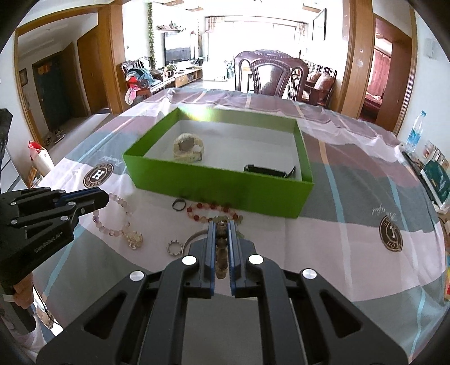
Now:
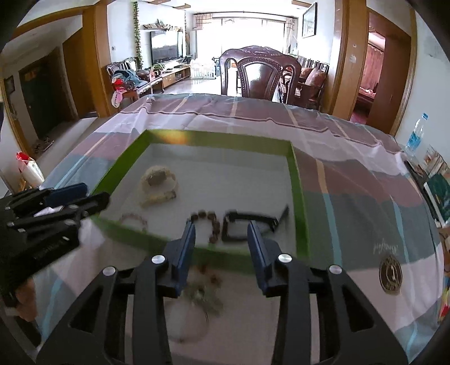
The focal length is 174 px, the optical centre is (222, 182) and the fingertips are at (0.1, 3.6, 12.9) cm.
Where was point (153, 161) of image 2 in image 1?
[182, 132]
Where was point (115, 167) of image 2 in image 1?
[145, 136]
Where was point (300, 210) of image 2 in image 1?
[306, 169]
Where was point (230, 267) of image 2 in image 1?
[249, 208]
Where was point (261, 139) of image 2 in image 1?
[273, 117]
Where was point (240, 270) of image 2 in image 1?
[257, 211]
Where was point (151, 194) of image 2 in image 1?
[181, 154]
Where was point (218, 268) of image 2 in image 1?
[239, 209]
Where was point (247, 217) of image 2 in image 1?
[262, 169]
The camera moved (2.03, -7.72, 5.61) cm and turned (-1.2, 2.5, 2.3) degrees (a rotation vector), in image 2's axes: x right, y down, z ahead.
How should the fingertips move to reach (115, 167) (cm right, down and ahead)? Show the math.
Same point in image 1: (145, 136)
Lens distortion: too large to triangulate
Depth by eye ≈ 23.7 cm
Right of the camera ≈ -17.0 cm
Down from the camera ≈ -2.5 cm
Offset = (right, down, depth) − fingertips = (-17.0, -2.5, 23.7) − (0.1, 3.6, 12.9) = (-17.1, -6.1, 10.8) cm
If I closed now, would that point be between the fingertips? no
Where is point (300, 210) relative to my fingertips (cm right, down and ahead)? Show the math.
Same point in image 1: (306, 169)
Lens distortion: too large to triangulate
Depth by eye ≈ 18.8 cm
Right of the camera ≈ 9.1 cm
Down from the camera ≈ 3.2 cm
Offset = (right, down, depth) − fingertips = (9.1, 3.2, 18.8) − (0.1, 3.6, 12.9) = (9.0, -0.4, 5.9) cm
If I closed now, would that point be between the fingertips? no
